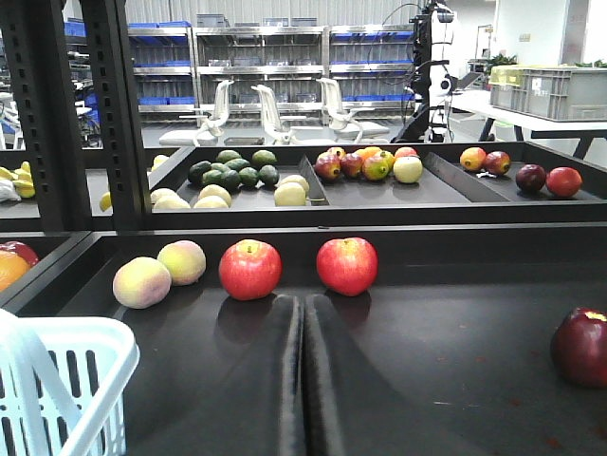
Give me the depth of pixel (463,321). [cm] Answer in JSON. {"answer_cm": 67.4}
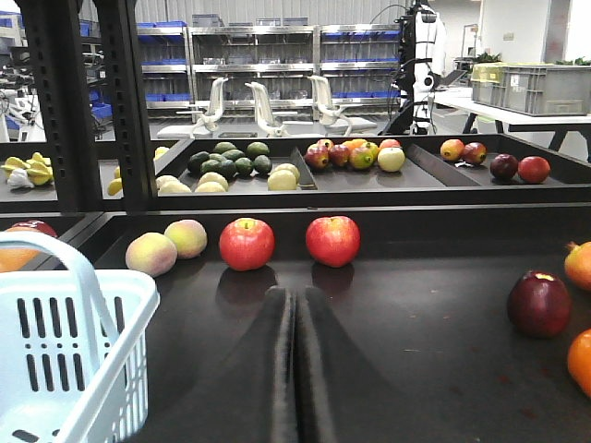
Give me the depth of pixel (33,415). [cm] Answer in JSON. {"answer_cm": 48.7}
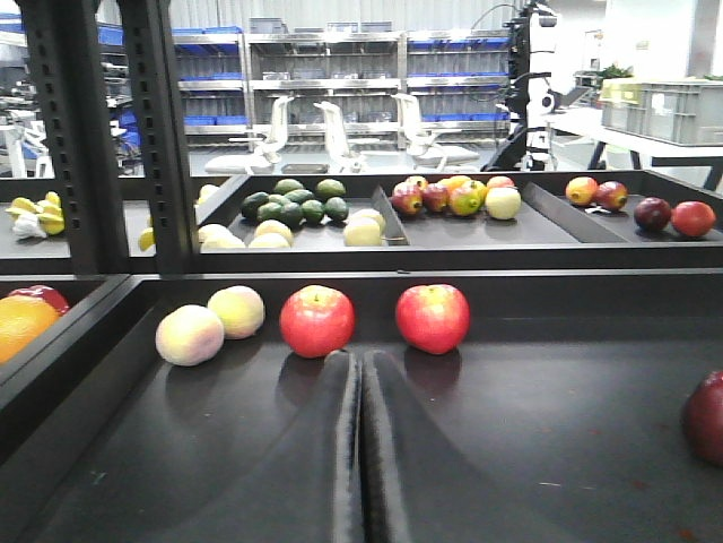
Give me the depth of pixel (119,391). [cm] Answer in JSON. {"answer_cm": 66.4}
